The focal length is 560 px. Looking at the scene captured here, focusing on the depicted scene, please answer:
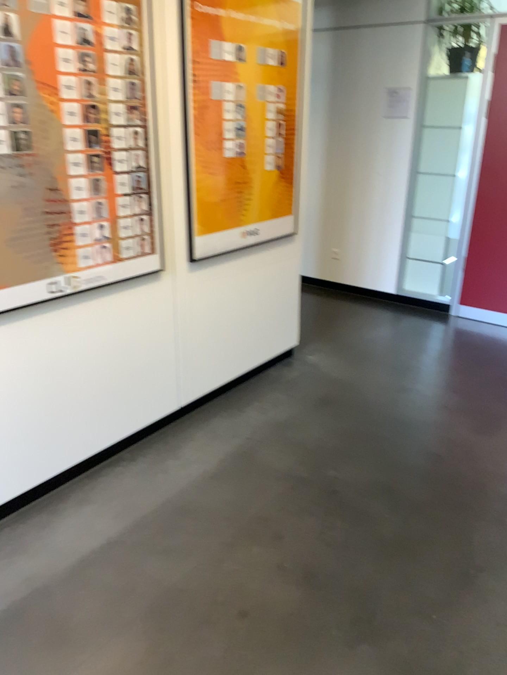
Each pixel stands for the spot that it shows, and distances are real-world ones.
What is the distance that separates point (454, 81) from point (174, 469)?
359 cm

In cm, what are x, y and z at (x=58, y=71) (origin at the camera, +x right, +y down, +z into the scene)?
(-68, -90, 196)

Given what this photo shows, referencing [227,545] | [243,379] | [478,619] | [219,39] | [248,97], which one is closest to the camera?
[478,619]

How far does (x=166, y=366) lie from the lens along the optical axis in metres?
2.80

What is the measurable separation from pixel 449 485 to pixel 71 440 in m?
1.67

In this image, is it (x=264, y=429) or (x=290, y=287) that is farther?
(x=290, y=287)

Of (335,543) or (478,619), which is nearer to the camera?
(478,619)

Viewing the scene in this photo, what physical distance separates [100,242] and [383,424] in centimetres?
173

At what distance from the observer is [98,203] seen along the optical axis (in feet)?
7.27

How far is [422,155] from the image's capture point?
14.8 ft

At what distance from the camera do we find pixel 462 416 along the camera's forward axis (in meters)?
3.10

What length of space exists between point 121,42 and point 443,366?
8.88ft

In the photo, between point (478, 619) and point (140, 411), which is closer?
point (478, 619)

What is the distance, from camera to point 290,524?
7.37ft

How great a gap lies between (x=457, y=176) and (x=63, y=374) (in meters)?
3.48

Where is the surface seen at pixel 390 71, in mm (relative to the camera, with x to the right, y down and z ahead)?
(1081, -2025, 4395)

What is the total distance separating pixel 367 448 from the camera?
9.14 ft

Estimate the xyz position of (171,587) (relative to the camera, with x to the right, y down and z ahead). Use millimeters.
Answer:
(-278, 888, 1934)

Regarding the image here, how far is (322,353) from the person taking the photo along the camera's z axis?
153 inches

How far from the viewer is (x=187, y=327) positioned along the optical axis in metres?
2.85

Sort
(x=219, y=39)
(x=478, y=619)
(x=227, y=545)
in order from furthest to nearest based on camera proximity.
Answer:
(x=219, y=39), (x=227, y=545), (x=478, y=619)

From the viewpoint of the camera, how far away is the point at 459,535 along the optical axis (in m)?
2.20

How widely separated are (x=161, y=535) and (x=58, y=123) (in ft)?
5.17
